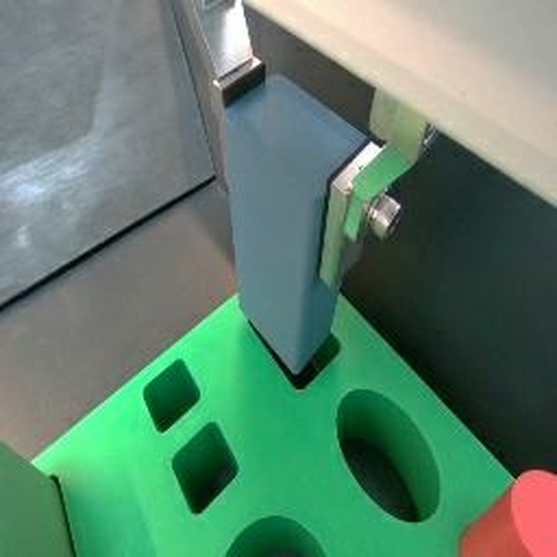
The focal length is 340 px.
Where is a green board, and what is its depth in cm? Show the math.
Position in the image: (207, 451)
Endpoints: (75, 427), (464, 427)
Apparent size = 464 − 75 = 389 px
Actual size ≈ 20.7 cm
Distance from the camera = focal length × actual size ÷ apparent size = 340 × 20.7 ÷ 389 = 18.1 cm
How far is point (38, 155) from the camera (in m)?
0.321
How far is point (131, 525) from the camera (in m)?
0.160
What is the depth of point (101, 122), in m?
0.342
